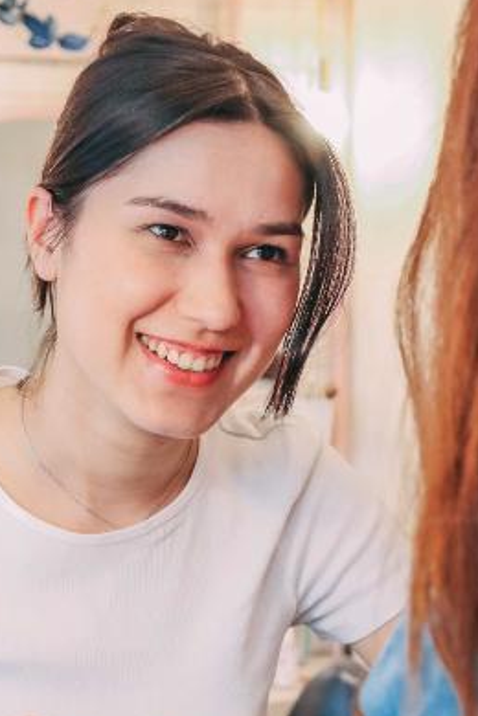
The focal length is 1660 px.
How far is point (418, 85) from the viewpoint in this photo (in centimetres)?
315

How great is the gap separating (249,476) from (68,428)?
0.66 ft

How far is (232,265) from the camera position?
146cm

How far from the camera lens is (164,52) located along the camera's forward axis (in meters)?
1.47

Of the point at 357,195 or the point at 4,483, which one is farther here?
the point at 357,195

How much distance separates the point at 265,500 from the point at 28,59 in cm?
168

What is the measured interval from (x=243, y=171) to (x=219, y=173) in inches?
0.9

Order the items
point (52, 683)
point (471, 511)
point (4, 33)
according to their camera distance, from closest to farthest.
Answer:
point (471, 511) → point (52, 683) → point (4, 33)

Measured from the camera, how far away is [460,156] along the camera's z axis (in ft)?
2.00

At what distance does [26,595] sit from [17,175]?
5.58ft

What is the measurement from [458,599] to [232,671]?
0.96m

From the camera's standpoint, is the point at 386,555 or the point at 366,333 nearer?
the point at 386,555

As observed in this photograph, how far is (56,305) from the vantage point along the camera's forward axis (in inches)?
60.7

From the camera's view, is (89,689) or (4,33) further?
(4,33)

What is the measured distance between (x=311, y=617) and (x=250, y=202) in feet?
1.43

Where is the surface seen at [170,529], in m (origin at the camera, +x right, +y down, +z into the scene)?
(-0.06, 0.16, 1.53)

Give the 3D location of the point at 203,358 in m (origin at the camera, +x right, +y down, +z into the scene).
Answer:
(-0.03, 0.00, 1.45)

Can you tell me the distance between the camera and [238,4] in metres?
3.23

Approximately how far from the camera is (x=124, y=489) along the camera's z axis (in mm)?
1521

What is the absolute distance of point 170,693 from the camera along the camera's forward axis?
148 centimetres

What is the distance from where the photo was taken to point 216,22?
3249 millimetres

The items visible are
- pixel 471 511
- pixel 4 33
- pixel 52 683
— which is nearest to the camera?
pixel 471 511

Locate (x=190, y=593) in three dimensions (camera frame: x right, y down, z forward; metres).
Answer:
(-0.04, 0.22, 1.52)
